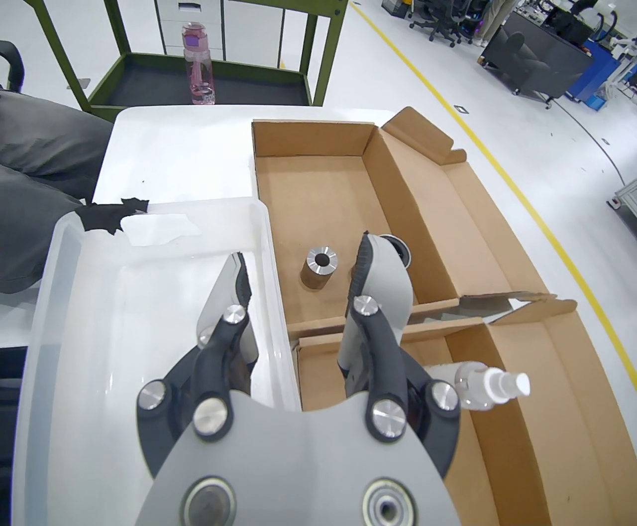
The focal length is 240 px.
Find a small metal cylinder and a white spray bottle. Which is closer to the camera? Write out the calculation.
Small metal cylinder: at (320, 268), depth ≈ 27.8 cm
White spray bottle: at (478, 386), depth ≈ 18.1 cm
Depths: 18.1 < 27.8
Closer to the camera: white spray bottle
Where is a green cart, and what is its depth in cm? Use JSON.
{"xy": [326, 69], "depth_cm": 57.9}
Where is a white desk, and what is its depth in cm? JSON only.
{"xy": [173, 125], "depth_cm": 43.2}
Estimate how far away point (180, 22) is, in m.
1.293
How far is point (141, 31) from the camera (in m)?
1.853
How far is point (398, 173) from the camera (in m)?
0.358
